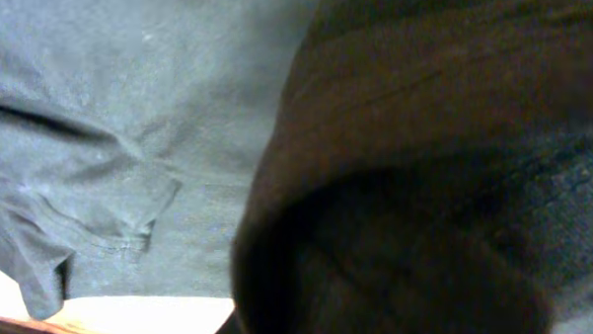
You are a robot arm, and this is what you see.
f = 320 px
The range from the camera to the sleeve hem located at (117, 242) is 0.22 m.
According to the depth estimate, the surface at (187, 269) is 0.21 m from the camera.
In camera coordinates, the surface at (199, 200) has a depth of 0.18 m.
